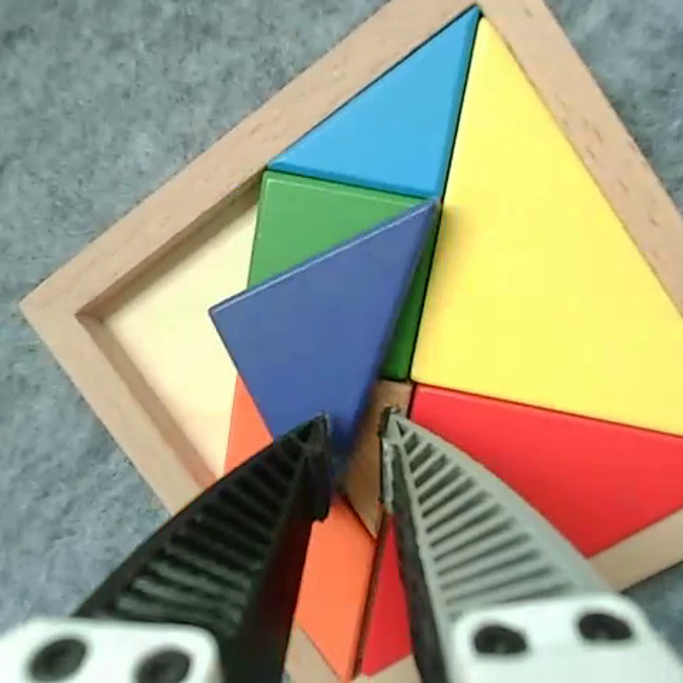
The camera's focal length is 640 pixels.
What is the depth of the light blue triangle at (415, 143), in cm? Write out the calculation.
Physical size ≈ 2.2 cm
Edges: (370, 86), (443, 179)
Size in pixels = √((443 - 370)² + (179 - 86)²) = 118 px
Distance = focal length × physical size / size in pixels = 640 × 2.2 / 118 = 11.9 cm
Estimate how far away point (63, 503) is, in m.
0.156
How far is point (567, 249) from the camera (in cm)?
11.9
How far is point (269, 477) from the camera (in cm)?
10.8
